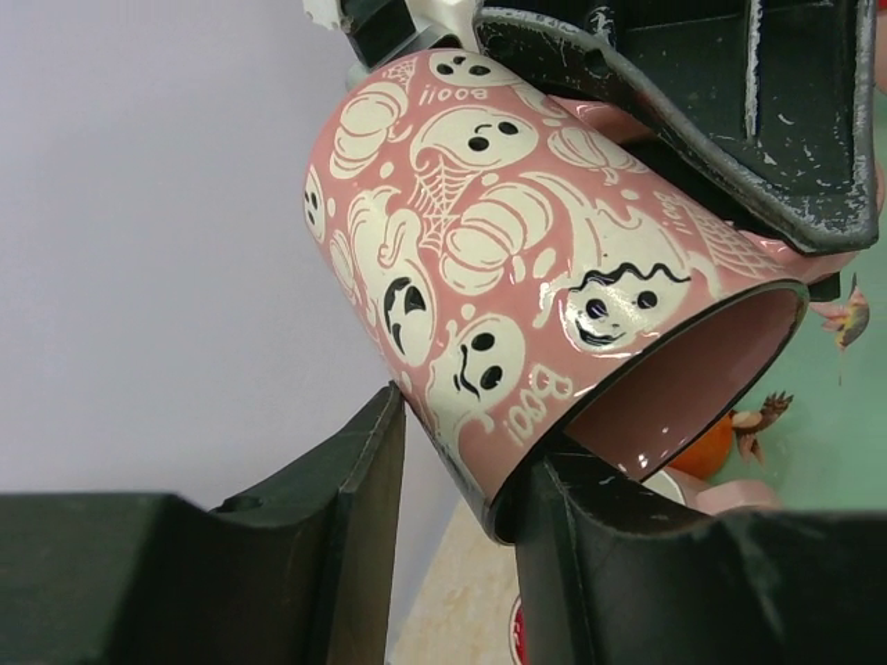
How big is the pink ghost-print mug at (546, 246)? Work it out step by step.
True size ≈ 13.3 cm
Endpoints: (427, 51), (673, 455)
Size in pixels = √((673 − 427)² + (455 − 51)²) = 473 px
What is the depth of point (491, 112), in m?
0.127
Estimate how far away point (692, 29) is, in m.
0.147
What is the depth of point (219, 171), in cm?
50.0
